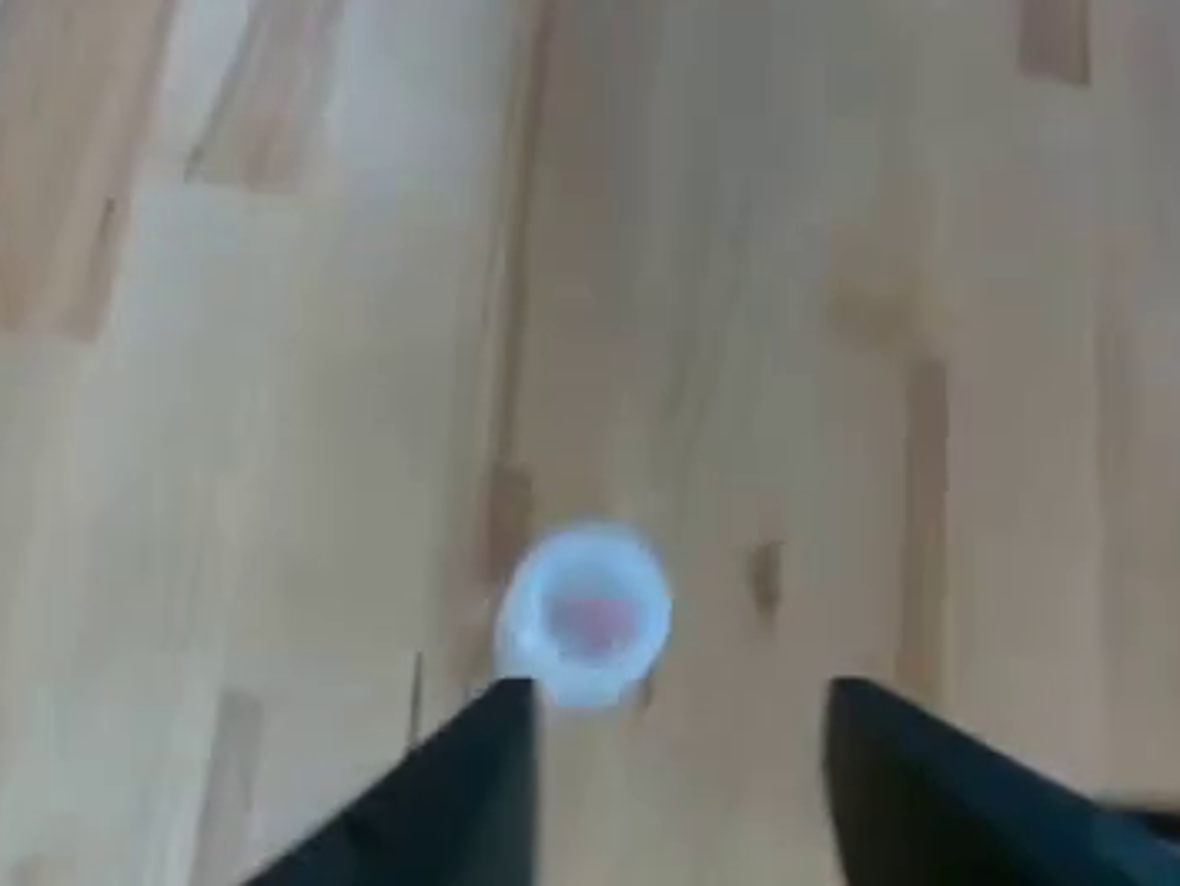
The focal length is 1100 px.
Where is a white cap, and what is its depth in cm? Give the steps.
Pixel: (586, 610)
Endpoints: (546, 696), (630, 529)
Span in the image = √((630 - 546)² + (696 - 529)²) = 187 px
True span ≈ 4.6 cm
Depth = focal length × true span / span in the image = 1100 × 4.6 / 187 = 27.1 cm
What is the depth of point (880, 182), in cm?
30.4
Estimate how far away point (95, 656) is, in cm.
24.8
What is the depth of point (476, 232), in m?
0.283
